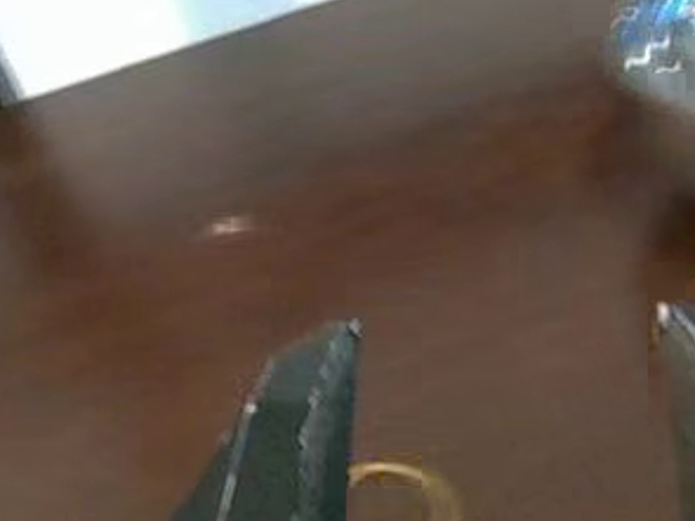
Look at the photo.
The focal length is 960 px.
Q: Looking at this photo, what's the depth of the spot at 260,279? Use a full sentence.
A: The photo places the spot at 260,279 at a depth of 39.2 cm.
Q: The spot at 679,376 is how far from the camera? Use a full sentence.
A: The distance from the camera to the spot at 679,376 is 10.0 cm.
Q: Next, the distance between the spot at 243,517 and the spot at 314,430. Use a full sentence.
A: The actual distance between the spot at 243,517 and the spot at 314,430 is close to 1.1 cm.
Q: Which lies at the greater depth: the spot at 243,517 or the spot at 507,147? Use a full sentence.
A: Given the spot at 243,517 and the spot at 507,147, the farther one from the lens is the spot at 507,147.
Q: depth from camera for the spot at 437,515
Use a full sentence.
A: The camera sees the spot at 437,515 at a depth of 26.1 cm.
Q: Not the pixel distance, the real one: how far is the spot at 260,279 from the spot at 458,163? Use a full sentence.
A: The straight-line distance between the spot at 260,279 and the spot at 458,163 is 10.4 cm.
Q: Please tell me whether the spot at 314,430 or the spot at 458,163 is farther from the camera. Use a full sentence.
A: Between the spot at 314,430 and the spot at 458,163, the more distant from the lens is the spot at 458,163.
